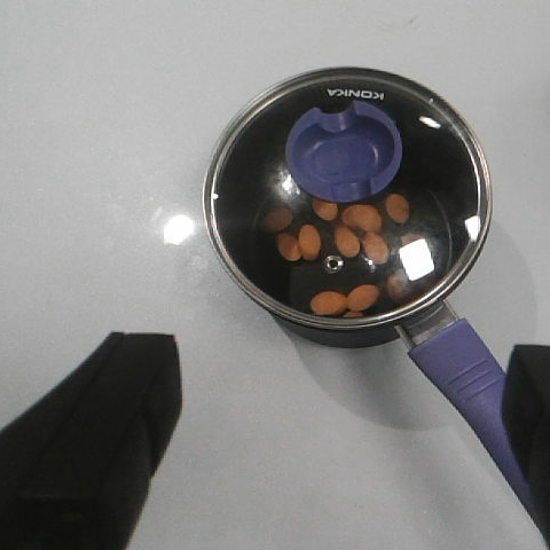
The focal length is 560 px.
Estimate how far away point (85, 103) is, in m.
0.48
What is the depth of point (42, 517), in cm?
7.0
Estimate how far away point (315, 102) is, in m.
0.38
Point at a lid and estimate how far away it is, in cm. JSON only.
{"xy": [346, 199], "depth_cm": 28.9}
